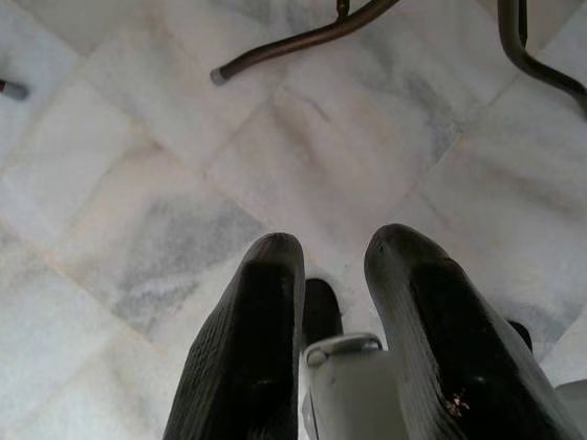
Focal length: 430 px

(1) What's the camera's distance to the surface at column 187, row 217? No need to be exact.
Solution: The camera is separated from the surface at column 187, row 217 by 68 centimetres.
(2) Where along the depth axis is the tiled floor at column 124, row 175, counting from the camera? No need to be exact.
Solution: Seen from the camera, the tiled floor at column 124, row 175 lies at a depth of 68 centimetres.
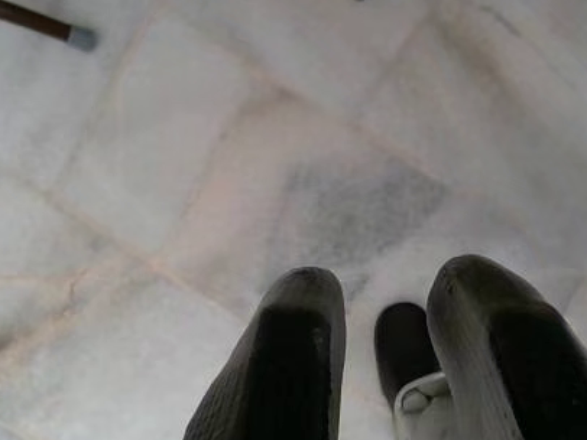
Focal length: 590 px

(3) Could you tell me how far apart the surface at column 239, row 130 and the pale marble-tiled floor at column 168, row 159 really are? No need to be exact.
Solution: The surface at column 239, row 130 and the pale marble-tiled floor at column 168, row 159 sit about 9 centimetres from each other.
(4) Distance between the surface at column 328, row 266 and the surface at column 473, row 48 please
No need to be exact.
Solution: The real-world distance between the surface at column 328, row 266 and the surface at column 473, row 48 is approximately 31 centimetres.
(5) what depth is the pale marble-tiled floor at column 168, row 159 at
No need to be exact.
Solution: The pale marble-tiled floor at column 168, row 159 lies at roughly 70 centimetres from the camera.
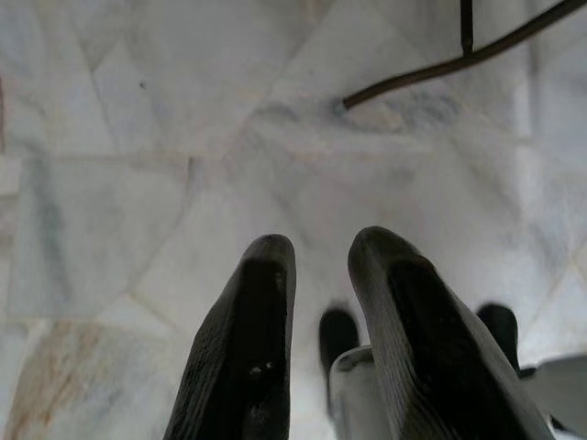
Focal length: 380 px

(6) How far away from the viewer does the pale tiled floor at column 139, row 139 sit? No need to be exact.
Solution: From the lens, the pale tiled floor at column 139, row 139 is about 74 centimetres away.
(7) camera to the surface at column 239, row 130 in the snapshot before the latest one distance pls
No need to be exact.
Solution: The depth at the surface at column 239, row 130 in the snapshot before the latest one is 69 centimetres.
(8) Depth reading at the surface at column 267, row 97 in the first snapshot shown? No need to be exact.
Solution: The distance between the lens and the surface at column 267, row 97 in the first snapshot shown is 70 centimetres.
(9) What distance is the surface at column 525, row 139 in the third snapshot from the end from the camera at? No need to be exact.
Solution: The surface at column 525, row 139 in the third snapshot from the end has a depth from the camera of 69 centimetres.
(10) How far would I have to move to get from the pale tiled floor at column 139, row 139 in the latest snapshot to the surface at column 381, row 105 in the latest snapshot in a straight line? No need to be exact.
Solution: The distance separating the pale tiled floor at column 139, row 139 in the latest snapshot and the surface at column 381, row 105 in the latest snapshot is roughly 48 centimetres.
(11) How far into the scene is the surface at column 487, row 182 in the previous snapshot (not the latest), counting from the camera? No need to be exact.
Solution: The range from the camera to the surface at column 487, row 182 in the previous snapshot (not the latest) is 65 centimetres.
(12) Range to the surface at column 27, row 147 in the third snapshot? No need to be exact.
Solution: The depth of the surface at column 27, row 147 in the third snapshot is 77 centimetres.
